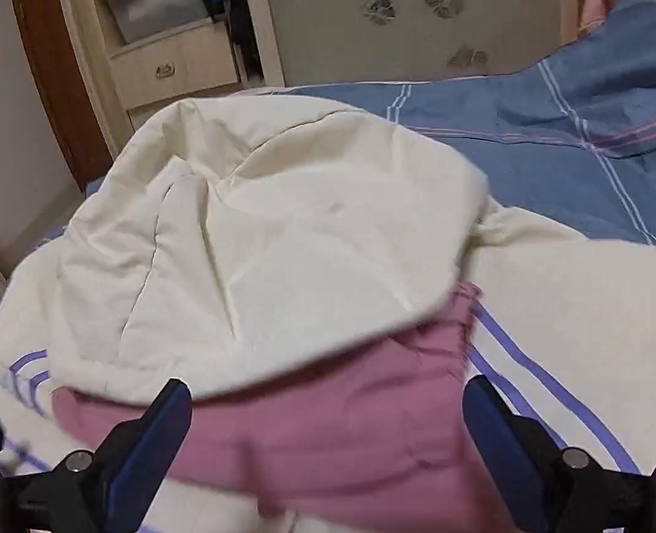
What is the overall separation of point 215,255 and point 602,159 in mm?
524

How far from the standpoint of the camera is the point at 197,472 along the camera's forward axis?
150mm

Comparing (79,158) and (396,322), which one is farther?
(79,158)

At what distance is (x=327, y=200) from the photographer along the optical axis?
0.838ft

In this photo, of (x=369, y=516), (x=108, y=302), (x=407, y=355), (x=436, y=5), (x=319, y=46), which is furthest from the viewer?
(x=319, y=46)

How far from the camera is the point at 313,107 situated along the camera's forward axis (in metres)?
0.295

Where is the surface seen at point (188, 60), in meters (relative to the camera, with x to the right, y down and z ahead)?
(-0.406, -0.607, 0.948)

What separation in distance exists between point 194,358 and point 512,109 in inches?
24.22

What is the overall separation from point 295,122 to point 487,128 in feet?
1.207

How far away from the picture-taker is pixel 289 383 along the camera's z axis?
0.172 m

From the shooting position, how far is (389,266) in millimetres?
207

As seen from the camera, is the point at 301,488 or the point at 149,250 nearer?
the point at 301,488

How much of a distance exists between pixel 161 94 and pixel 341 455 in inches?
47.21

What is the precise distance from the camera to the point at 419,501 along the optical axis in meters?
0.136

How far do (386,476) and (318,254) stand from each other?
4.94 inches

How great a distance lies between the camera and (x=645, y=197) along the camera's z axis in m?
0.355

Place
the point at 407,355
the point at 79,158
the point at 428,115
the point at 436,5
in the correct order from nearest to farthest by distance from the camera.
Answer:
1. the point at 407,355
2. the point at 428,115
3. the point at 436,5
4. the point at 79,158

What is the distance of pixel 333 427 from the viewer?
157mm

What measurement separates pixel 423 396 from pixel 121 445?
0.130 m

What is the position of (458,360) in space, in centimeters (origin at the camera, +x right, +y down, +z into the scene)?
(6.3, 4.5, 17.3)

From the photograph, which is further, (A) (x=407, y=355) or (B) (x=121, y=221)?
(B) (x=121, y=221)

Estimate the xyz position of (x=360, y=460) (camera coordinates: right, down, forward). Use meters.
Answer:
(0.014, 0.083, 0.147)

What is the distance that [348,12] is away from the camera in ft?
2.542
